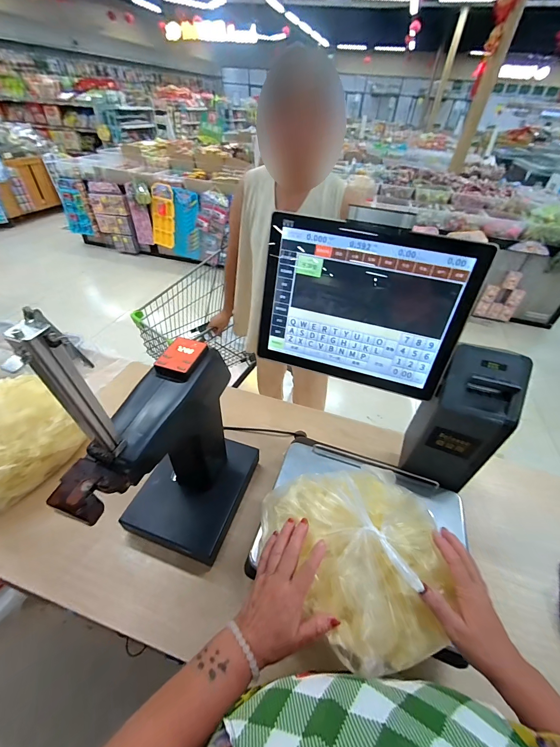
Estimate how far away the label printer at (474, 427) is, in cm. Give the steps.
Edges: (515, 353), (441, 488)
Actual size: about 29.5 cm
Apparent size = sqrt((515 - 441)^2 + (488 - 353)^2) = 154 px
Focal length: about 300 px
Depth = focal length * actual size / apparent size = 300 * 29.5 / 154 = 57.5 cm
